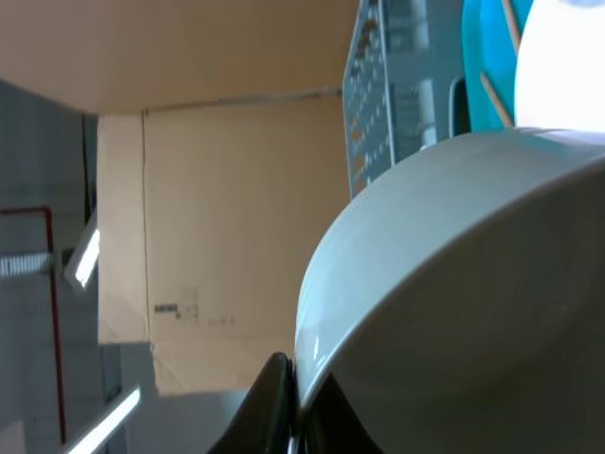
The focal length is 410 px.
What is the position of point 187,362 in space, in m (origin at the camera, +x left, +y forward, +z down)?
(0.339, 1.196, 0.398)

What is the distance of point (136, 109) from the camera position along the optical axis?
112.5 centimetres

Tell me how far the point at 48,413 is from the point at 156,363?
10.134 ft

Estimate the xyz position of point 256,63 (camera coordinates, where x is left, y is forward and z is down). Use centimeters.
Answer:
(9.7, 85.7, -34.4)

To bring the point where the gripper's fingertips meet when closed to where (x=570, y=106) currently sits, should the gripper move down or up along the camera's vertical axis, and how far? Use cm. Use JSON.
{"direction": "up", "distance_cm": 11.8}

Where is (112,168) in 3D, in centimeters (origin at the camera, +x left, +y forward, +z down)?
(55.1, 117.3, -17.0)

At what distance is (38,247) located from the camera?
330.3 cm

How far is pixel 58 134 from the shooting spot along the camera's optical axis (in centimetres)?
321.8

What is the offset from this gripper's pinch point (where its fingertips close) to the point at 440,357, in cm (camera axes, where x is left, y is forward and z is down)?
(-5.0, 4.9, 1.1)

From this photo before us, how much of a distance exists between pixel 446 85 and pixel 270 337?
907 millimetres

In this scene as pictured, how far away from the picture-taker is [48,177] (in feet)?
10.654

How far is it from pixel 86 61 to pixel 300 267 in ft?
2.325

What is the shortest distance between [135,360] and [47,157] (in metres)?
1.865

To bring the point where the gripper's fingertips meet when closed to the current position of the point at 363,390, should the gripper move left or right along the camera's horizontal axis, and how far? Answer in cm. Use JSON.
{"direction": "right", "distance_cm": 2.3}

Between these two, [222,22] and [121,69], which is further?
[121,69]

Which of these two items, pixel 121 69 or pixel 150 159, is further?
pixel 150 159

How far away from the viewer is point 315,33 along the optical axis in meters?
0.724

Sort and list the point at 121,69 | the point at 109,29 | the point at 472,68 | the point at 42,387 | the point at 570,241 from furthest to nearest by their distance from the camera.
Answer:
1. the point at 42,387
2. the point at 121,69
3. the point at 109,29
4. the point at 472,68
5. the point at 570,241

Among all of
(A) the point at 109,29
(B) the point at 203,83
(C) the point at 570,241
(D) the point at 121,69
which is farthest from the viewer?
(B) the point at 203,83

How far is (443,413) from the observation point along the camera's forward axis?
0.143 m

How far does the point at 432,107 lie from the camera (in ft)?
1.458

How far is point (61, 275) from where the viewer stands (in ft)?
10.962

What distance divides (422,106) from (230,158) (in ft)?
2.566

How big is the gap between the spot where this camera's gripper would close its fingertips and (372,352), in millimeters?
52

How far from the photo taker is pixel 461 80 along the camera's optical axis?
440 millimetres

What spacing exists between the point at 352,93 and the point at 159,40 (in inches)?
16.00
